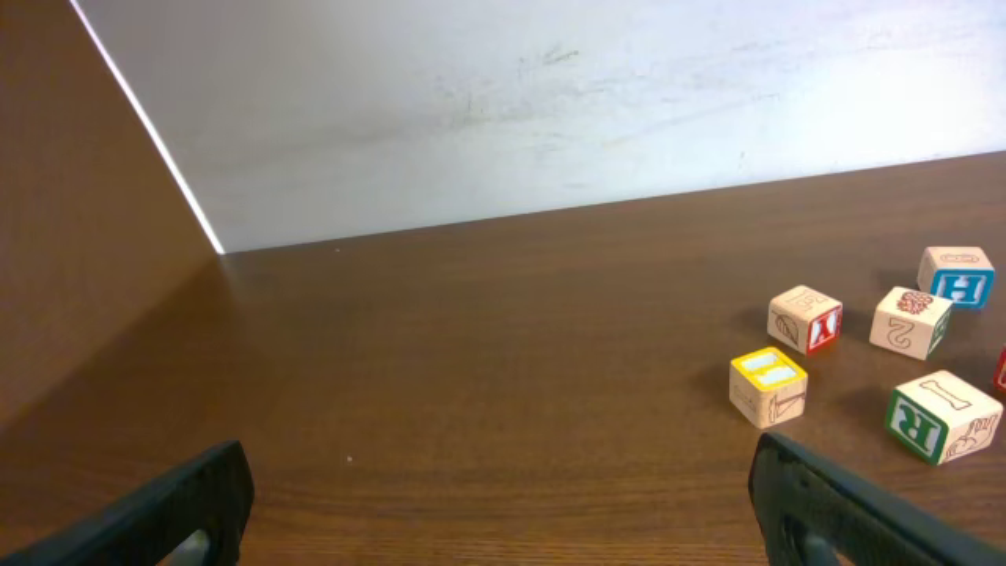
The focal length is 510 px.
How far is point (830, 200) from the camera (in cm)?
50.6
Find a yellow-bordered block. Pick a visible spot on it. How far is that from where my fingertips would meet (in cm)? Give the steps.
Where the fingertips would meet: at (499, 465), depth ≈ 9.5 cm
Yellow-bordered block: at (766, 374), depth ≈ 28.7 cm
Ahead = object depth - fingertip depth = 28.7 - 9.5 = 19.2 cm
Right of the fingertips ≈ 14.9 cm
Down from the fingertips ≈ 1.7 cm
Straight-line distance = √(ahead² + right² + down²) = √(19.2² + 14.9² + 1.7²) = 24.4 cm
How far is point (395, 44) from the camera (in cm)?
55.5
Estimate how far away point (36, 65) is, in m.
0.527
